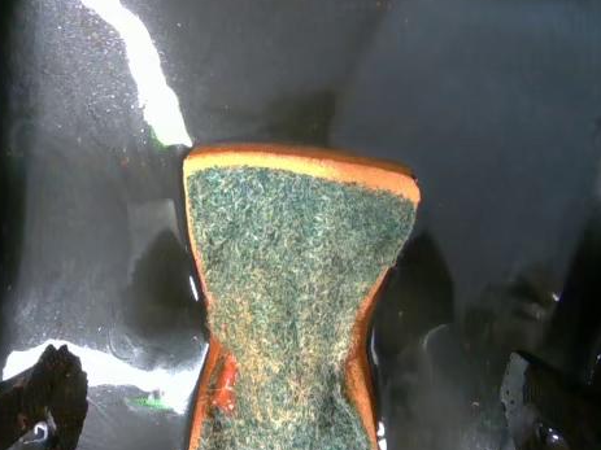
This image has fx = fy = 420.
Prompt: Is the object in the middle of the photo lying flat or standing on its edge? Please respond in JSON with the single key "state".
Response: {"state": "lying flat"}

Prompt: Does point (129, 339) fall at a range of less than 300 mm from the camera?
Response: yes

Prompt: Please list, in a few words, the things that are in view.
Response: A scouring sponge, a shiny dark surface, and dark gripper tips.

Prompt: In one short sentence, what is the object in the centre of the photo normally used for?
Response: It is normally used for scrubbing and cleaning dishes or other surfaces.

